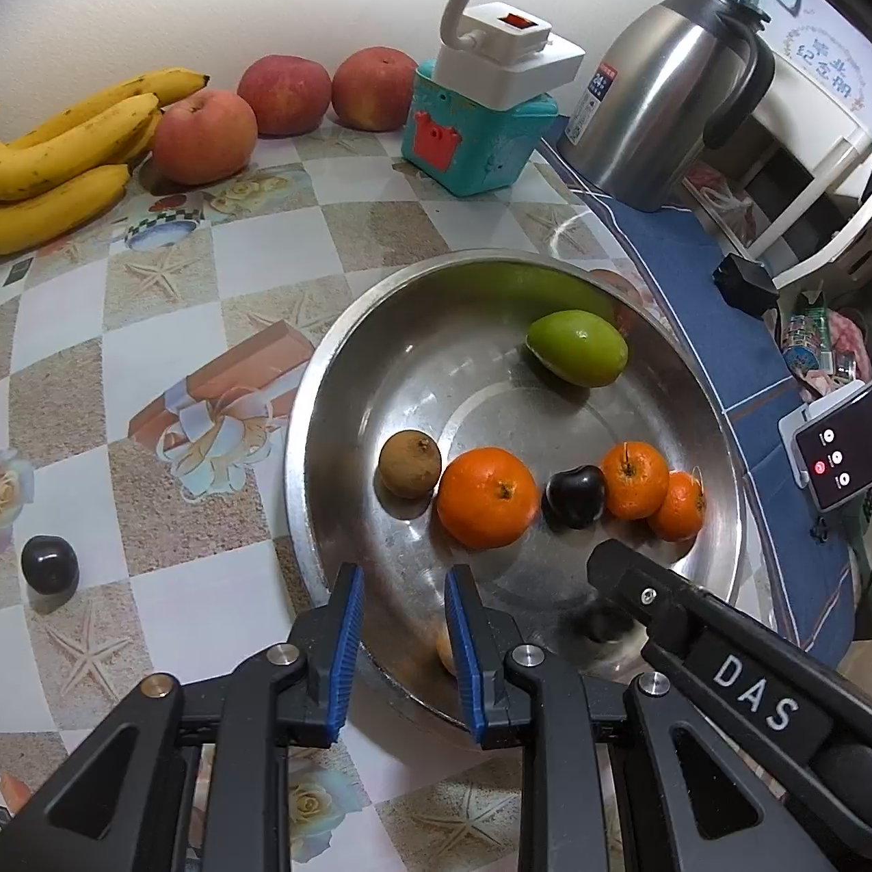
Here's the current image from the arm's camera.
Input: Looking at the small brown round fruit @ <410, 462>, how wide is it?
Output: 2.4 cm
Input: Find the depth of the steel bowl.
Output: 19.7 cm
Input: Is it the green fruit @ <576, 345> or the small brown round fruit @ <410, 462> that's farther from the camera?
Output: the green fruit
